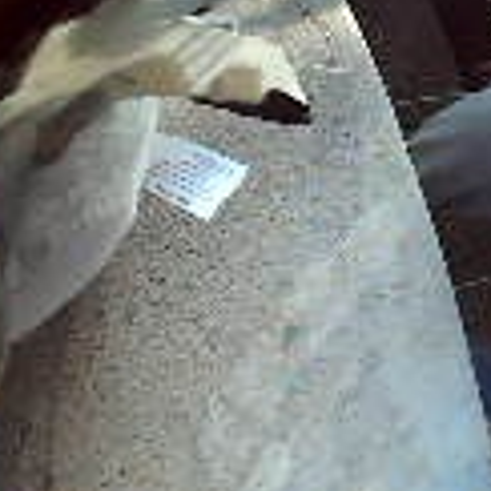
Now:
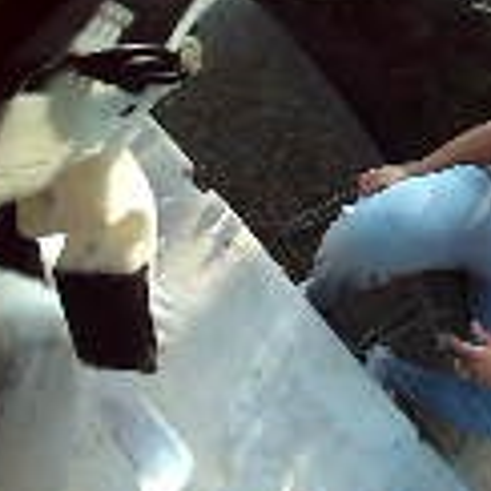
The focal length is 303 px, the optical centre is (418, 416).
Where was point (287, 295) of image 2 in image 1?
[400, 172]
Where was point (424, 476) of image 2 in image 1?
out of view
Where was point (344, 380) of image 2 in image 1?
[440, 369]
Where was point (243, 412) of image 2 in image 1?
[241, 437]
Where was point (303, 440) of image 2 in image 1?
[358, 483]
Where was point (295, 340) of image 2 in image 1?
[386, 271]
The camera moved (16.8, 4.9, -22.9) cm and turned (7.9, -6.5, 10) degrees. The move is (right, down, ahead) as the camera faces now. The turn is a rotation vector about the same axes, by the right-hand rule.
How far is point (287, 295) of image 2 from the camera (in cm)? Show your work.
Match in image 1: (400, 172)
Lens distortion: too large to triangulate
Depth by eye ≈ 39.8 cm
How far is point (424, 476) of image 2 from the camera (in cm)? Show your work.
Match in image 1: out of view, so can't triangulate
Depth by eye ≈ 67.5 cm
